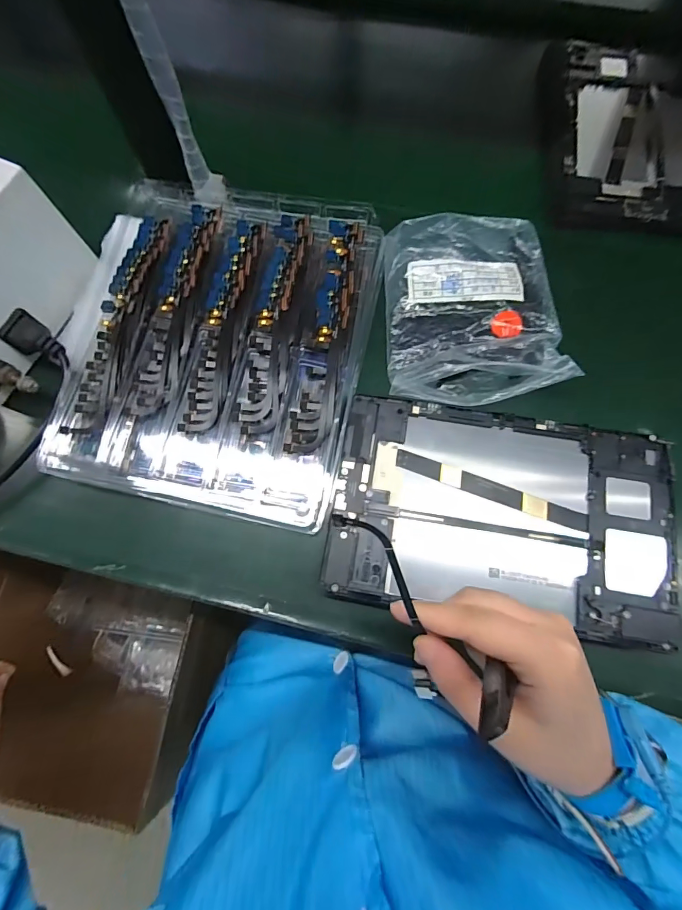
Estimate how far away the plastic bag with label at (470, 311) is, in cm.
34.5
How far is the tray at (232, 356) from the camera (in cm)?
33.8
